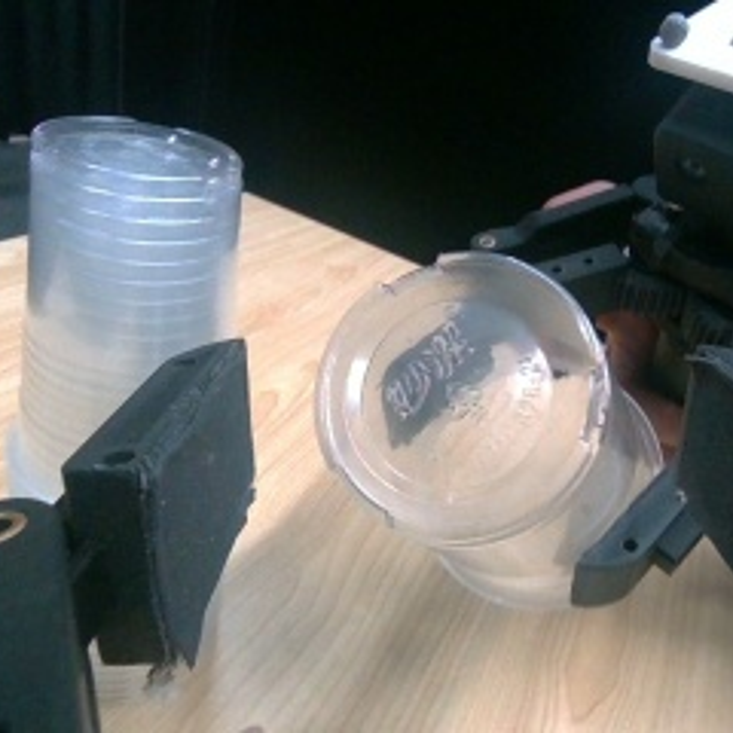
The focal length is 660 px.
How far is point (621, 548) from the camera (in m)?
0.138
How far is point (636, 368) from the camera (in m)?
0.222
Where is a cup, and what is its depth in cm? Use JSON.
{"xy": [490, 441], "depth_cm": 10.7}
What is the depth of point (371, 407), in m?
0.114
